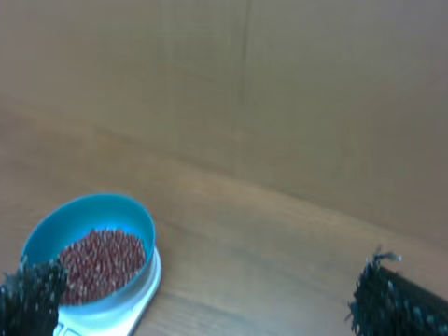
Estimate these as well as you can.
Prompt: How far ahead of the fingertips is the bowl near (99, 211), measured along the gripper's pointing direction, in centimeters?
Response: 31.7 cm.

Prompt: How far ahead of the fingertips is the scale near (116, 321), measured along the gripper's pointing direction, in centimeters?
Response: 20.2 cm.

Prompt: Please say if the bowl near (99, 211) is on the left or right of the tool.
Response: Left.

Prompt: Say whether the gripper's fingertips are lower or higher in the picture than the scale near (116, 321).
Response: Higher.

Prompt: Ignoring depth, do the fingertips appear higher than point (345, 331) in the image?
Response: Yes.

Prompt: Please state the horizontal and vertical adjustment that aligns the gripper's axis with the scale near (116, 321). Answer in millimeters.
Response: Left: 130 mm, then down: 277 mm.

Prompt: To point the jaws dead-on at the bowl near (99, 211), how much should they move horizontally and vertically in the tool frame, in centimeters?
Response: Left: 17.7 cm, then down: 18.1 cm.

